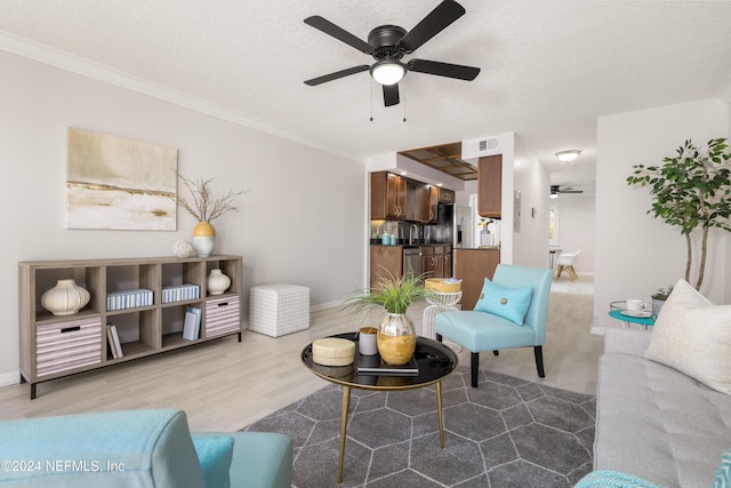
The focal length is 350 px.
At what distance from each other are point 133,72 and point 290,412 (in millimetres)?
3122

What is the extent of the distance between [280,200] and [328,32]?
2.68m

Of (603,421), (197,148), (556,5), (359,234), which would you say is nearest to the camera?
(603,421)

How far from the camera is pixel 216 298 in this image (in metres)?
3.39

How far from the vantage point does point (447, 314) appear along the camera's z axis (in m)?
2.80

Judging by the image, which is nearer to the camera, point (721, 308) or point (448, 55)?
point (721, 308)

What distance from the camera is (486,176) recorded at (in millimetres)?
4898

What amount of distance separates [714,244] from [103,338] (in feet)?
18.3

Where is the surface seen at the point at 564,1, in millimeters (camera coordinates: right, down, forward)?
(1210, -1470, 2105)

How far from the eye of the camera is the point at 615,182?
12.9ft

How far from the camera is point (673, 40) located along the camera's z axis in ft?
8.11

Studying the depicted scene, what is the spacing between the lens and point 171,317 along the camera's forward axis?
136 inches

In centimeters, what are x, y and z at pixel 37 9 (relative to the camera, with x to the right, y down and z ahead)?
(-211, -150, 223)

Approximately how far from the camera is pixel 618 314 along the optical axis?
2.62m

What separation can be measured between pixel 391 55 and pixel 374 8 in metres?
0.31

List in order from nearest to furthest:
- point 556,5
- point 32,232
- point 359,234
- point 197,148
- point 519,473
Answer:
1. point 519,473
2. point 556,5
3. point 32,232
4. point 197,148
5. point 359,234

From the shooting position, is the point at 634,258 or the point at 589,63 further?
the point at 634,258

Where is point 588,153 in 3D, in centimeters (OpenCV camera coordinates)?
(372, -150, 577)

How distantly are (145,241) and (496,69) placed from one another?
3.51 meters

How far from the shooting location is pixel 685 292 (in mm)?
1807

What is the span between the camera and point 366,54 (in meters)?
2.58

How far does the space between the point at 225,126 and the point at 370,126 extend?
1736mm

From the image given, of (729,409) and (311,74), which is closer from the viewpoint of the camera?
(729,409)
